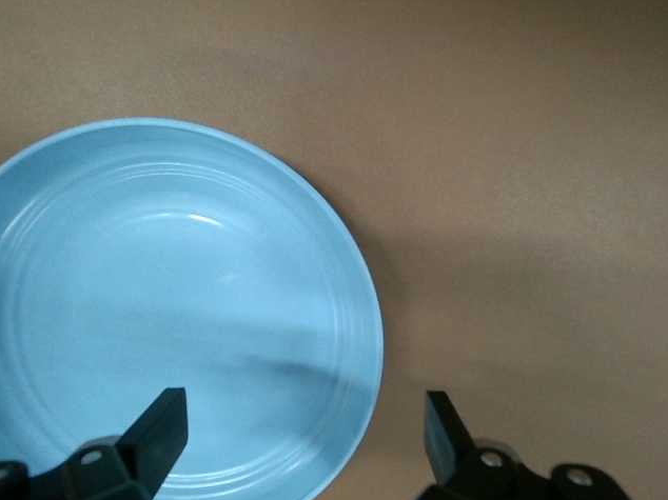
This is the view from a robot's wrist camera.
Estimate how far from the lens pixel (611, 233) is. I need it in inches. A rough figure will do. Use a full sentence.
In camera coordinates, pixel (611, 233) has a depth of 8 inches.
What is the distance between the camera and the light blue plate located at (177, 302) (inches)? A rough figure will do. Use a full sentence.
The light blue plate located at (177, 302) lies at roughly 8 inches from the camera.
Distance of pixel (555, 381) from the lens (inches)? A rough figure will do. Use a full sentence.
In camera coordinates, pixel (555, 381) has a depth of 8 inches.
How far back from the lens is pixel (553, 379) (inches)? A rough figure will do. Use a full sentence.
Pixel (553, 379) has a depth from the camera of 8 inches.
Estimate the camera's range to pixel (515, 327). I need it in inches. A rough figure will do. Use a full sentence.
From where the picture was taken, pixel (515, 327) is about 8 inches away.
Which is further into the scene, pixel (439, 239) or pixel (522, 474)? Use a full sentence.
Measured from the camera, the farther of pixel (439, 239) and pixel (522, 474) is pixel (439, 239).
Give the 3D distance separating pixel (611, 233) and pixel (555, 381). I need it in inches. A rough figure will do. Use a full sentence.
A string stretched from pixel (611, 233) to pixel (555, 381) would measure 3 inches.
